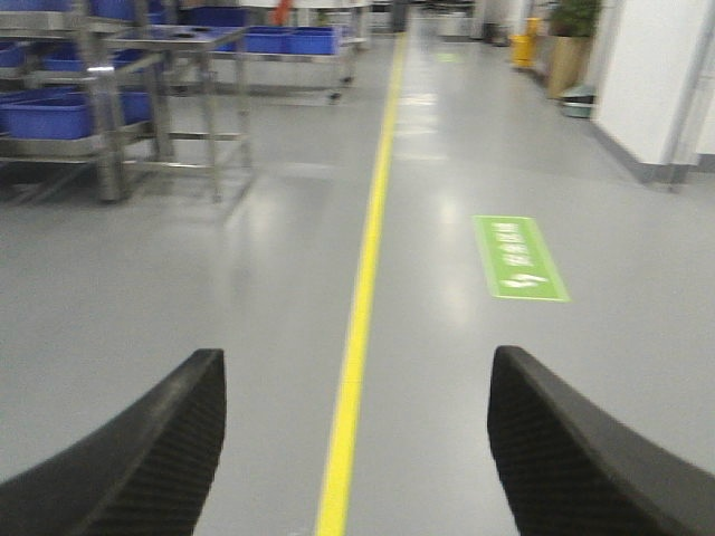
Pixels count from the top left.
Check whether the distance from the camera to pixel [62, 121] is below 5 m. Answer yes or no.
Yes.
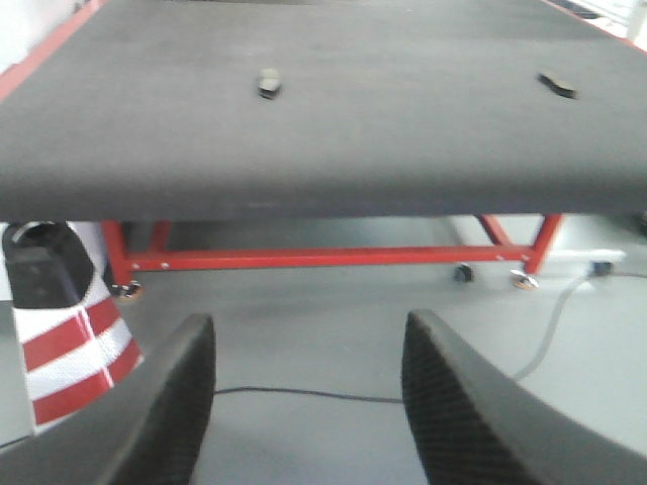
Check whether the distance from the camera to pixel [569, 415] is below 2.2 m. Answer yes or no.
Yes.
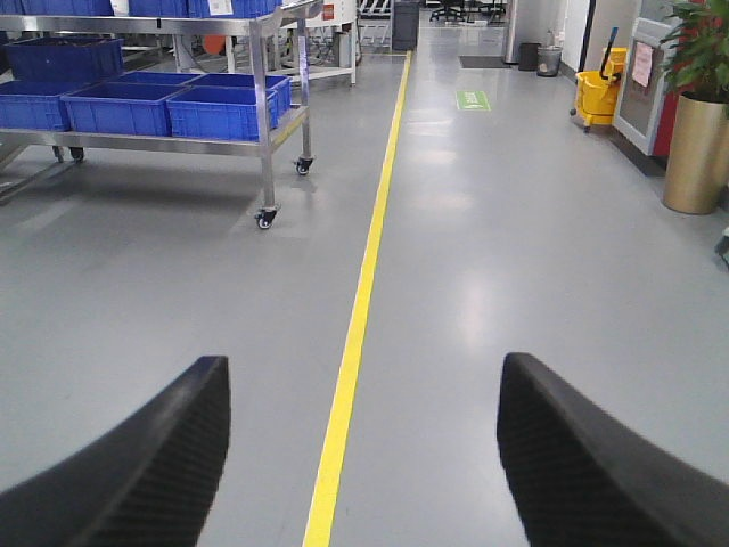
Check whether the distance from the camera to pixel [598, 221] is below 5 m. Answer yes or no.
Yes.
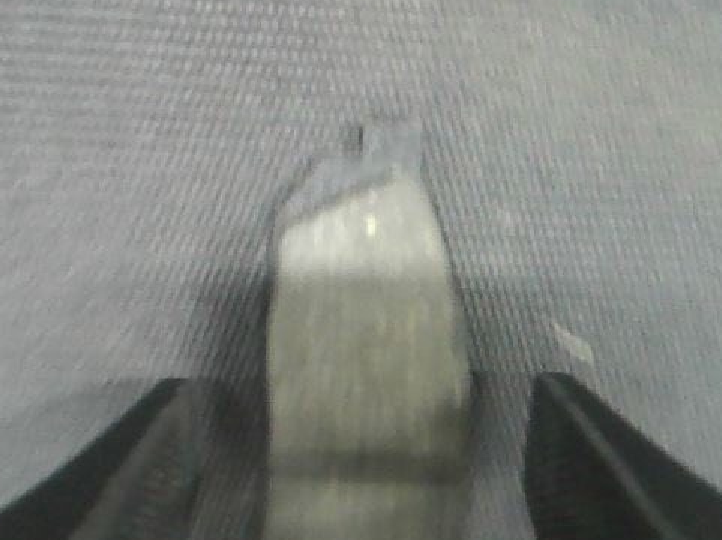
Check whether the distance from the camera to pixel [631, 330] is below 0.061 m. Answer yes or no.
No.
